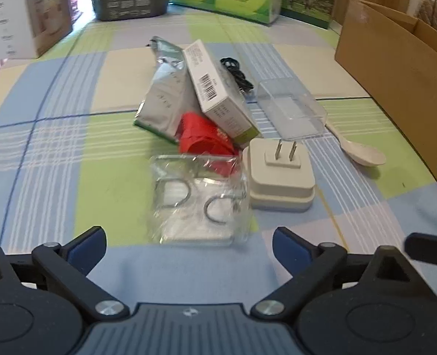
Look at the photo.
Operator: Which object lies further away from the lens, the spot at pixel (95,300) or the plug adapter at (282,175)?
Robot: the plug adapter at (282,175)
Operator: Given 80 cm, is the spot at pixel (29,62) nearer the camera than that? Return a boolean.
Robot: True
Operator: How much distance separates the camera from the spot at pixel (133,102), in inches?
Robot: About 12.2 in from the camera.
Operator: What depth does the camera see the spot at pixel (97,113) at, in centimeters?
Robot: Around 29.1 cm.
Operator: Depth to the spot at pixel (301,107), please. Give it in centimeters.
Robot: Maybe 32.8 cm.
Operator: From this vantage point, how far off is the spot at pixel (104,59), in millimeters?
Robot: Maybe 373 mm.
